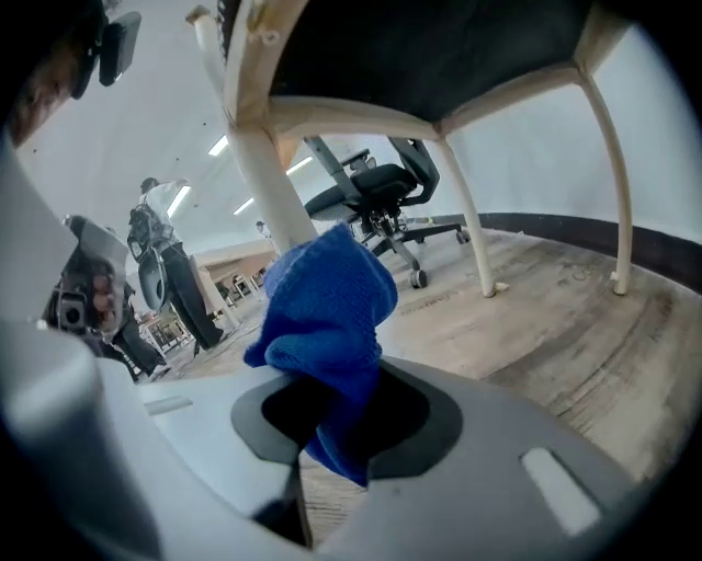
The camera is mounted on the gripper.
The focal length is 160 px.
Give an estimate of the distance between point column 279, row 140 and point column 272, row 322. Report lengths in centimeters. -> About 11.7 cm
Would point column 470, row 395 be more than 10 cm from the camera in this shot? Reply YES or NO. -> NO
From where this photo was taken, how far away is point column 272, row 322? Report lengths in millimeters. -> About 83 mm
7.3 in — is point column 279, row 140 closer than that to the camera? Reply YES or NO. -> YES
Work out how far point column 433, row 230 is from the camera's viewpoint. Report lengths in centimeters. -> About 73.8 cm
